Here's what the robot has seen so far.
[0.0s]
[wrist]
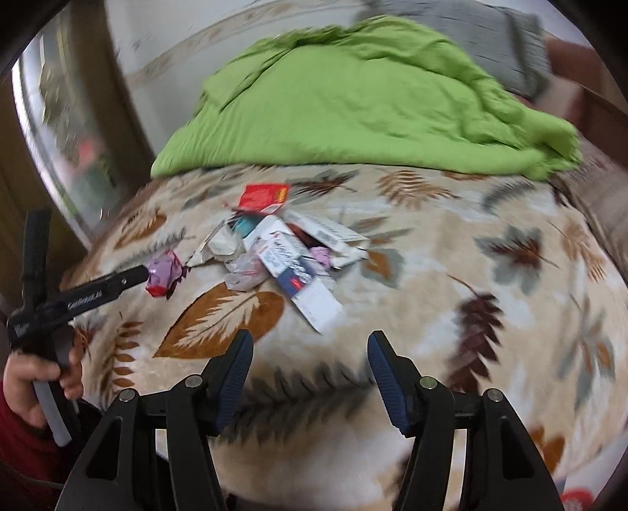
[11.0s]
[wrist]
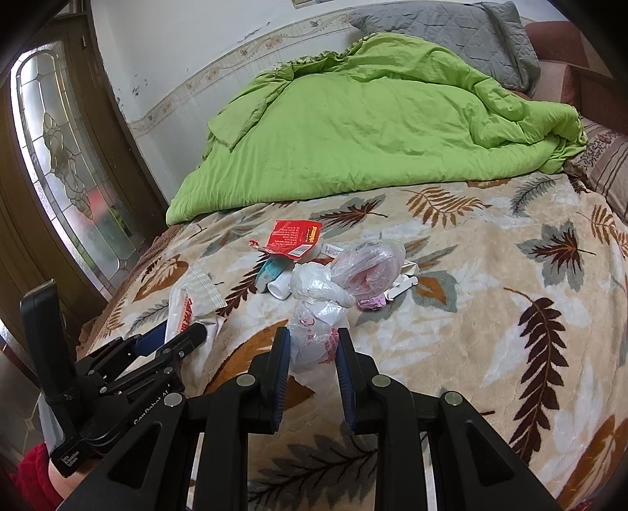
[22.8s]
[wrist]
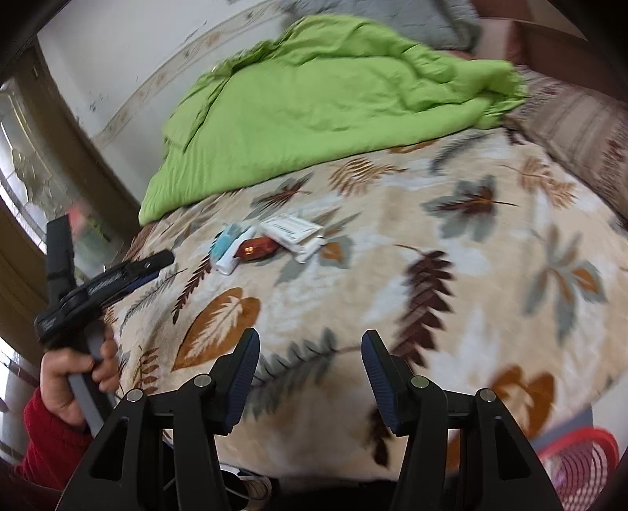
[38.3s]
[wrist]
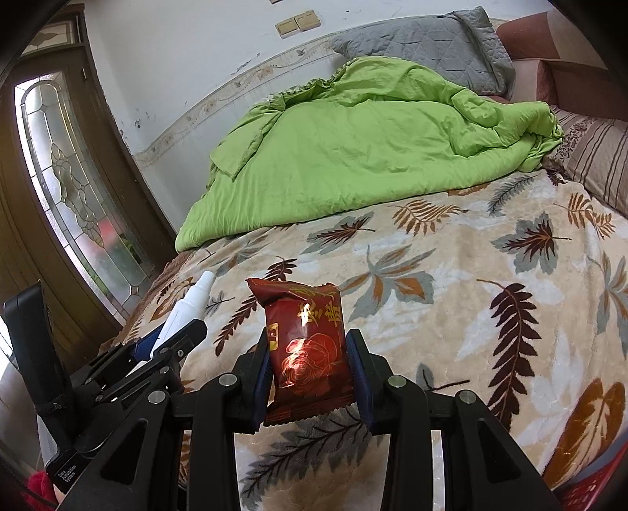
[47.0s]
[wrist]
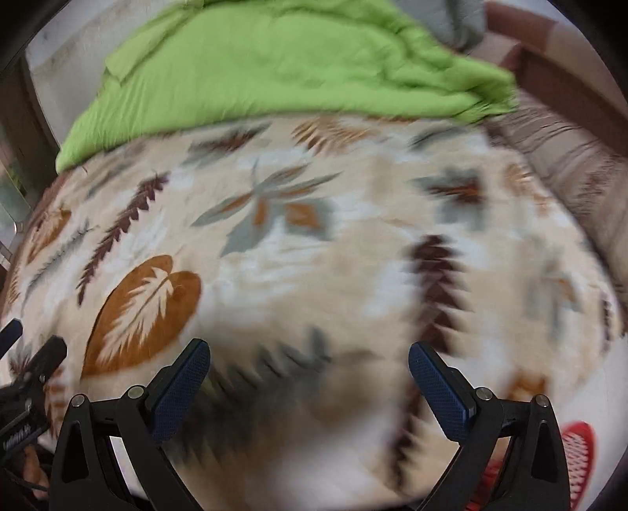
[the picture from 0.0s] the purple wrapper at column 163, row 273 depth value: 29.3cm
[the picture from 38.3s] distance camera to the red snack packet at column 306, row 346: 9.2cm
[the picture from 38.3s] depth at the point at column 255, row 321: 35.9cm
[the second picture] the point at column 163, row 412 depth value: 5.5cm
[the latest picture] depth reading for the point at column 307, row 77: 38.7cm
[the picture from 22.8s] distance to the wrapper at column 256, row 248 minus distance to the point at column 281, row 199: -12.4cm
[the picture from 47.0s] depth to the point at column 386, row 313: 17.5cm
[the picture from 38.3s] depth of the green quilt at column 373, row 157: 56.1cm
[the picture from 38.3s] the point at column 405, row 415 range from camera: 5.6cm
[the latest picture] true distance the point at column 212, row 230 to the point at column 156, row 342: 12.6cm
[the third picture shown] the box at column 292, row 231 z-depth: 35.4cm
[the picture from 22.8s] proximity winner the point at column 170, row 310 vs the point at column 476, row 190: The point at column 476, row 190
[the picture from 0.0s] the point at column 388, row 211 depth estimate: 35.1cm
